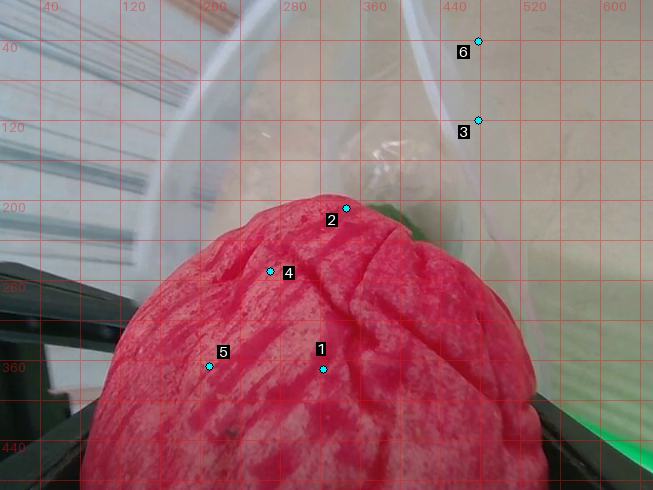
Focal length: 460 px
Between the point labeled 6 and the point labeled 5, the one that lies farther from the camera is the point labeled 6.
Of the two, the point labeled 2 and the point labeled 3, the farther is the point labeled 3.
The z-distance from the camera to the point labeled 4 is 8.0 cm.
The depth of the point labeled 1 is 6.6 cm.
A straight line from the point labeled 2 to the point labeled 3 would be 30.4 cm long.
